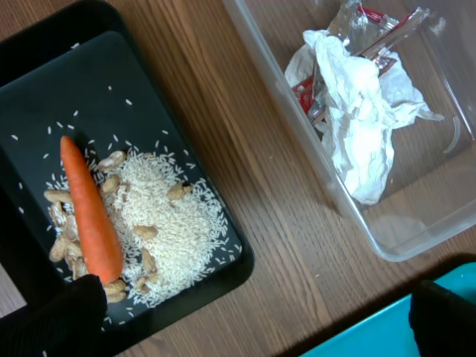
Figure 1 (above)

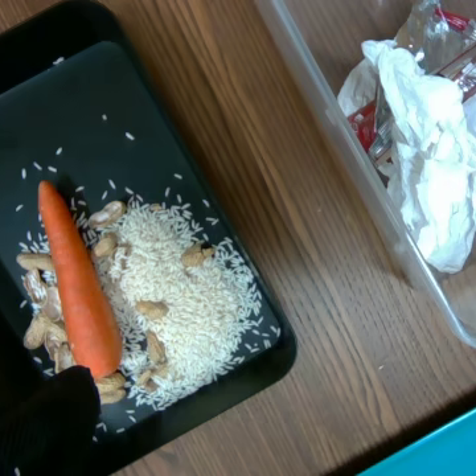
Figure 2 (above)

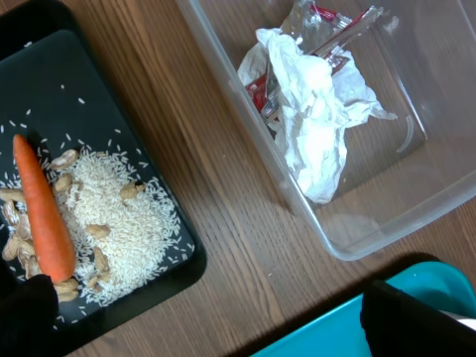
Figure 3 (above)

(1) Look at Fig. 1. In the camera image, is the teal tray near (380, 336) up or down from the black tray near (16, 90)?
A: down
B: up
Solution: A: down
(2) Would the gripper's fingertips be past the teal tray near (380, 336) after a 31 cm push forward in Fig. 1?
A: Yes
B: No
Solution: A: Yes
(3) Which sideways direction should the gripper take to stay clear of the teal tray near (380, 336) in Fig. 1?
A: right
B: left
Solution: B: left
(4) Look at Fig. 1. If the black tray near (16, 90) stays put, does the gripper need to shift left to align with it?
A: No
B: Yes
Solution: B: Yes
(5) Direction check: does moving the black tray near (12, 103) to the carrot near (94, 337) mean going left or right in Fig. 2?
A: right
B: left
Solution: A: right
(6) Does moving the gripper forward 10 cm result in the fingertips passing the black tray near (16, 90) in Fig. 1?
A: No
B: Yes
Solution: A: No
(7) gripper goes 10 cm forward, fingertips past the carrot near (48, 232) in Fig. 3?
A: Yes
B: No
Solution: B: No
